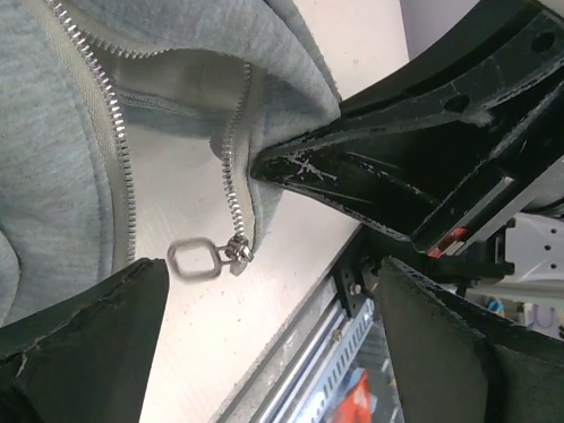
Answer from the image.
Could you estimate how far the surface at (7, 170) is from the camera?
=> About 13.1 cm from the camera.
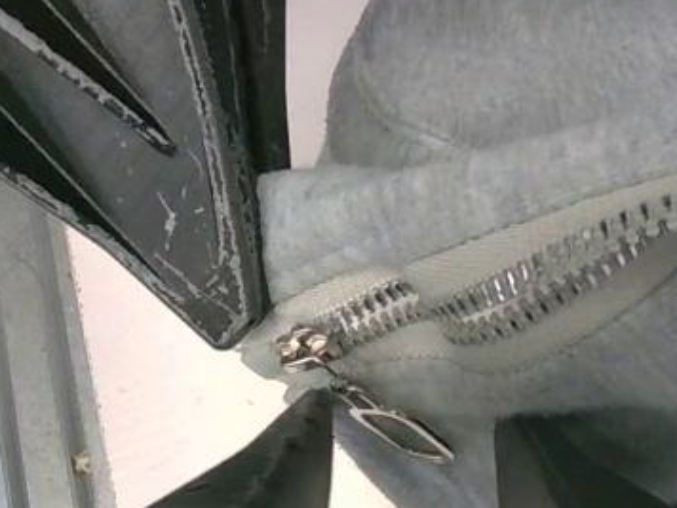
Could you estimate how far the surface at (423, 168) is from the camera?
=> About 10.3 cm from the camera.
